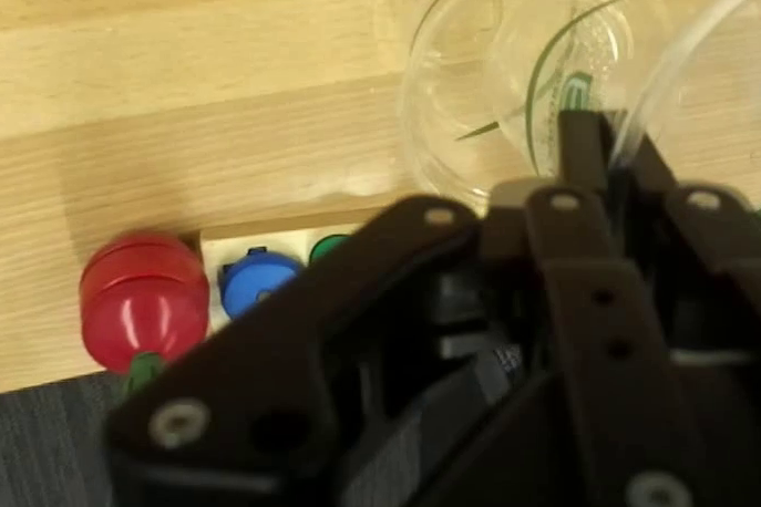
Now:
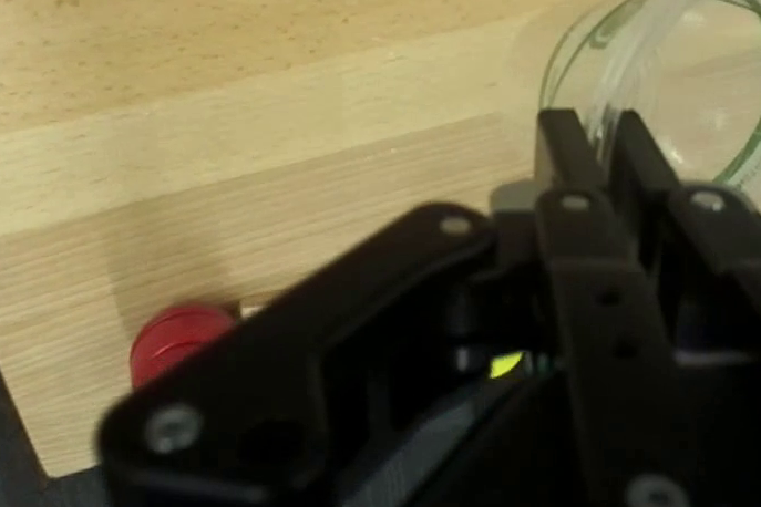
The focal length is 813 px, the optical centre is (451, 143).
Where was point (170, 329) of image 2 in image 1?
[125, 259]
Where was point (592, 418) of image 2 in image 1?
on the gripper
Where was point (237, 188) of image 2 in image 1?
[203, 116]
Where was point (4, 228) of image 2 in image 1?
out of view
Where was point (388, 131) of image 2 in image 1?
[368, 69]
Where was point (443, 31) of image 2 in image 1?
out of view
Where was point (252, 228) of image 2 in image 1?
[216, 159]
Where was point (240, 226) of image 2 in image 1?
[204, 155]
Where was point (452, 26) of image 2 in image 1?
out of view
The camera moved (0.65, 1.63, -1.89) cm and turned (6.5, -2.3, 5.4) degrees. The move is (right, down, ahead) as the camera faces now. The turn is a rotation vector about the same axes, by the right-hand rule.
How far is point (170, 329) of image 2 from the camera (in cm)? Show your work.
Same point in image 1: (125, 259)
Lens distortion: small
Without the rotation = (125, 259) rotated by (-6.5, 2.3, -5.4) degrees = (171, 382)
Parallax in y = 382 − 329 = 53 px
Pixels from centre = 382 − 143 = 239 px
Depth = (focal length × move down − pixels from centre × move ahead) ÷ parallax = (813 × 1.63 − 239 × (-1.89)) ÷ 53 = (1325.19 − (-451.71)) ÷ 53 = 1776.9 ÷ 53 = 33.5 cm
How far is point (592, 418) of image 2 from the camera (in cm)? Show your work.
Same point in image 1: it moves with the camera, so can't triangulate
Depth by eye ≈ 7.6 cm
